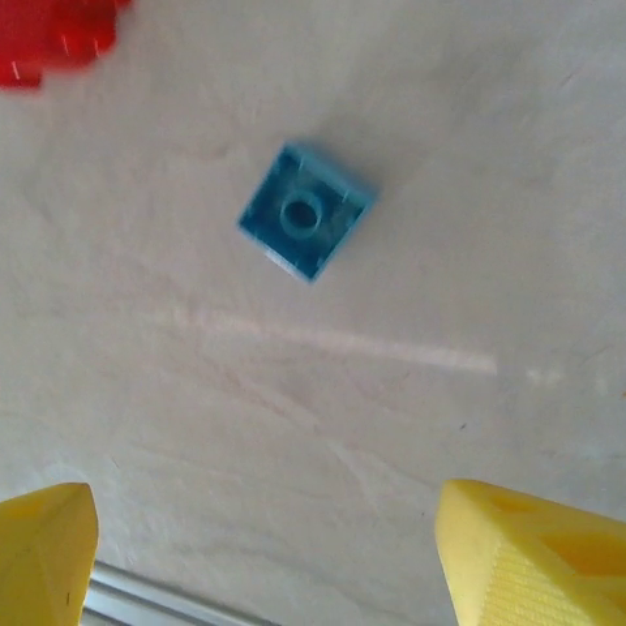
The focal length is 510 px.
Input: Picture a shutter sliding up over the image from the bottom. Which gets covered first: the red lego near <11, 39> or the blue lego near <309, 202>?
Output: The blue lego
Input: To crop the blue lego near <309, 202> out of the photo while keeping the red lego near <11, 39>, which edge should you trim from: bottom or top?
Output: Bottom
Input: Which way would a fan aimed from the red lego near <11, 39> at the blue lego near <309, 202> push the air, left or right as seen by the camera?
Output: Right
